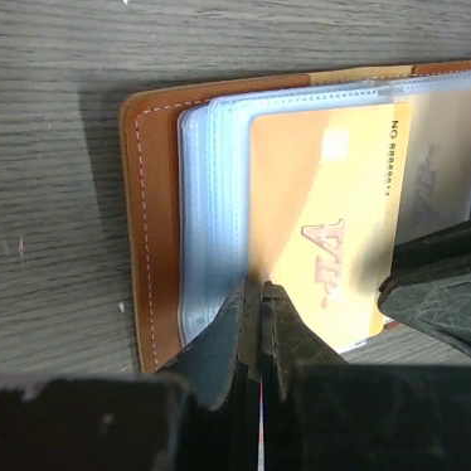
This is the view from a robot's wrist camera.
Quick sanity check: is the tan card at (328, 168) closer than 59 mm to the end effector tips?
Options: Yes | No
-> Yes
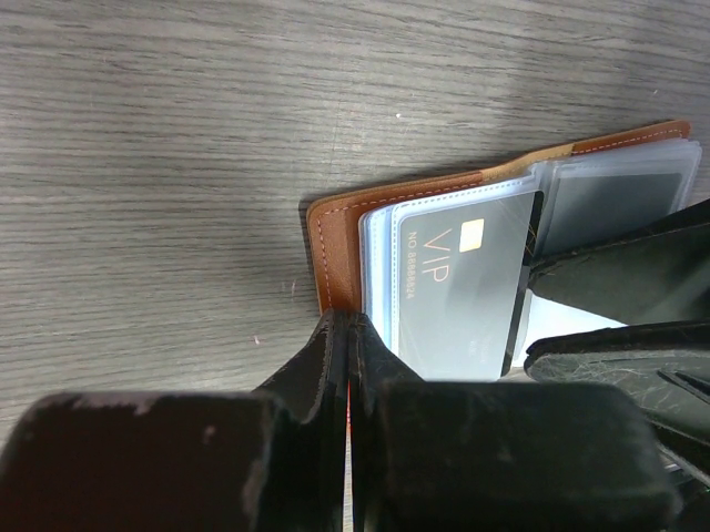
Quick sanity check: is the dark grey credit card at (464, 255) closer than 96 mm to the end effector tips?
Options: Yes | No
-> Yes
